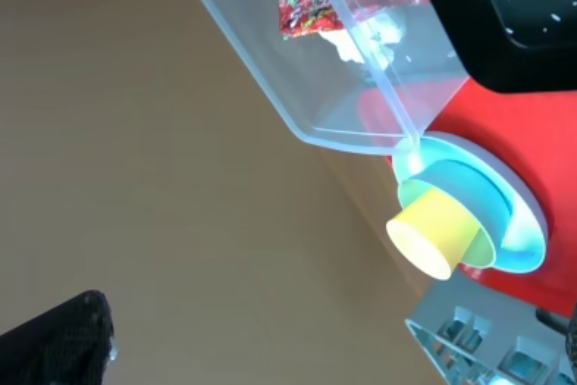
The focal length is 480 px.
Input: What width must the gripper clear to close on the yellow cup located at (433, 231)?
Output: 68 millimetres wide.
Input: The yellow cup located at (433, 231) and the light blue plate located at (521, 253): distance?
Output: About 107 millimetres.
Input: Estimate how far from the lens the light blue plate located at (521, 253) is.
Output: Close to 469 millimetres.
